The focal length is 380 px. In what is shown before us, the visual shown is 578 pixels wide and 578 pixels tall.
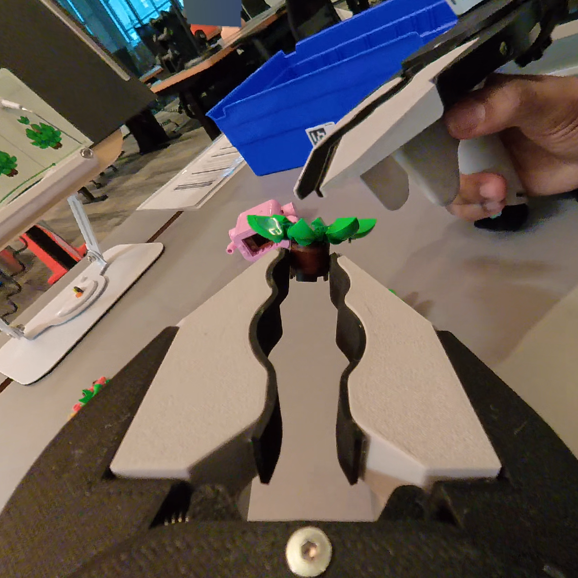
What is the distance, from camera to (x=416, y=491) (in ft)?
0.195

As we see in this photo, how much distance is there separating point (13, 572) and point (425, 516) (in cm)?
5.8

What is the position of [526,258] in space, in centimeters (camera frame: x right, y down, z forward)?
(15.0, -1.9, 22.8)

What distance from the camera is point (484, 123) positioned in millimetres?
176

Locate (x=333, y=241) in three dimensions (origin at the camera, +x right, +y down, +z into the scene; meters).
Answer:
(0.017, -0.017, 0.138)

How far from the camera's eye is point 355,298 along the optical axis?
4.17 inches

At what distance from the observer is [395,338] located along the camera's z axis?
0.090 metres

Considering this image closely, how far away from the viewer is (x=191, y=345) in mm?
92

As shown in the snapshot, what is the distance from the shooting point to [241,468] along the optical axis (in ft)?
0.227

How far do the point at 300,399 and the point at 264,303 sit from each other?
0.490 ft

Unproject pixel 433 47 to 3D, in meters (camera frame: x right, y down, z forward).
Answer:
(0.079, -0.129, 0.201)

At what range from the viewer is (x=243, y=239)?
1.222 ft

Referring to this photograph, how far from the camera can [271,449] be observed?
7.2cm

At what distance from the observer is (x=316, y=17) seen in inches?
82.80
